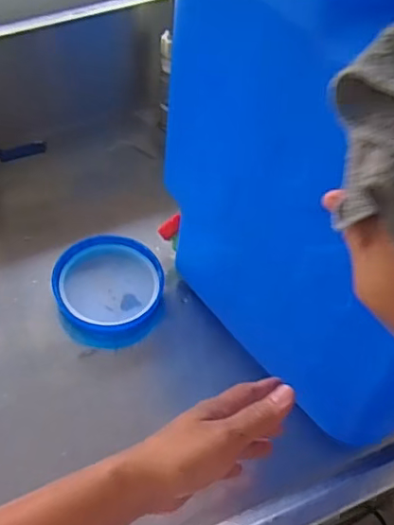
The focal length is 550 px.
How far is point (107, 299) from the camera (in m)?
0.61
